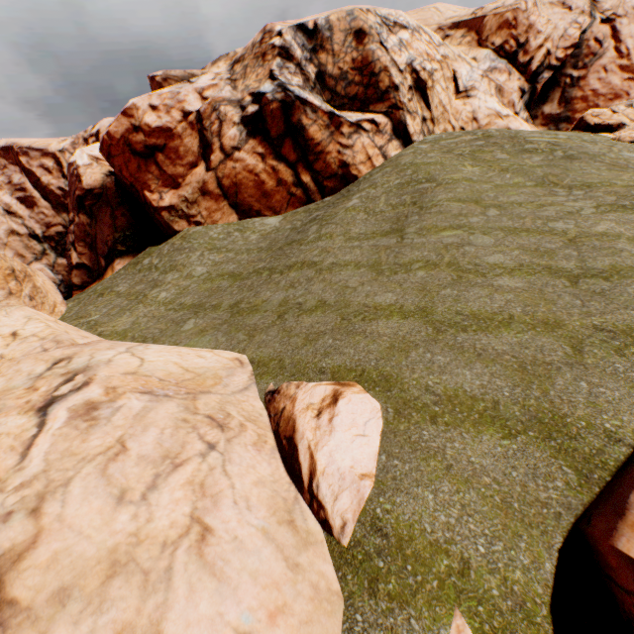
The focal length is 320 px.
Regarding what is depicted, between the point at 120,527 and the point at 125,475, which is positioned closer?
the point at 120,527

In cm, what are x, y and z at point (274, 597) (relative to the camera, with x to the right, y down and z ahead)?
(-58, 389, 439)

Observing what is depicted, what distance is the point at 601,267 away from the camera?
926cm

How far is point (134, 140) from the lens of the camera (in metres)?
26.5

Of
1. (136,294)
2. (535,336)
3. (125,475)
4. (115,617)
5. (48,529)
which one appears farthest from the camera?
(136,294)

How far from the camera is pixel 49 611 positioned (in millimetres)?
4207

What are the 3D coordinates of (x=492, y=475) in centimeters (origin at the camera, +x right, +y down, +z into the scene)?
(297, 268, 535)

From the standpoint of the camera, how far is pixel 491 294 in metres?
9.47

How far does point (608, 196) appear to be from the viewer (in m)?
13.7

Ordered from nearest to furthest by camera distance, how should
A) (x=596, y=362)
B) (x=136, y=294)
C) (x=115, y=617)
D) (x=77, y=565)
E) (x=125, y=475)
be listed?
1. (x=115, y=617)
2. (x=77, y=565)
3. (x=125, y=475)
4. (x=596, y=362)
5. (x=136, y=294)

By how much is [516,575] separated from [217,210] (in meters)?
27.5

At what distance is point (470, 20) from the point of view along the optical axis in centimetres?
3778

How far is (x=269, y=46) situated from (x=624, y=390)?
3178 centimetres

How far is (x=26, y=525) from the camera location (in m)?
4.95

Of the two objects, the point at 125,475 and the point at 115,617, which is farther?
the point at 125,475

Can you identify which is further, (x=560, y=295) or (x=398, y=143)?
(x=398, y=143)

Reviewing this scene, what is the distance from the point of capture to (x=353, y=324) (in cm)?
1018

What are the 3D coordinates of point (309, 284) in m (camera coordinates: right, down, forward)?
(-0.32, -1.39, 13.70)

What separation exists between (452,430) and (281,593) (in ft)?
12.9

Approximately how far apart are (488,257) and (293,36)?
26.0 meters

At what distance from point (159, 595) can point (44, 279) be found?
93.9 feet

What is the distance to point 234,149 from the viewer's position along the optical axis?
25.2 meters

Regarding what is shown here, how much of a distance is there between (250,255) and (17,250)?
4395cm
